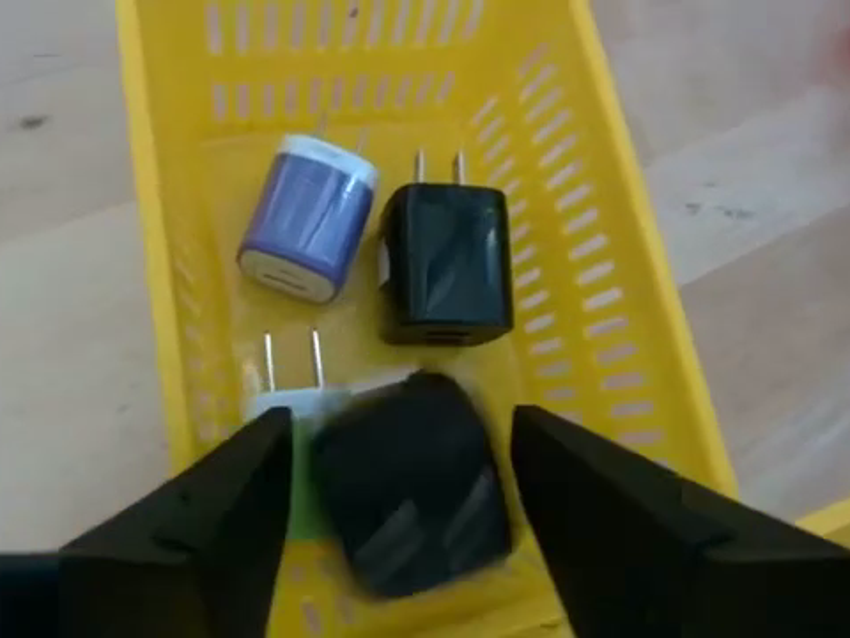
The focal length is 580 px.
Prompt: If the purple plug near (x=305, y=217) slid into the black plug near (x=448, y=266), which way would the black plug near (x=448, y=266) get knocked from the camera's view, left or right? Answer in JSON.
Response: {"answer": "right"}

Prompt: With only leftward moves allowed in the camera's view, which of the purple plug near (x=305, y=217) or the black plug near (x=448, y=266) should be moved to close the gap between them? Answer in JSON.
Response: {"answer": "the black plug"}

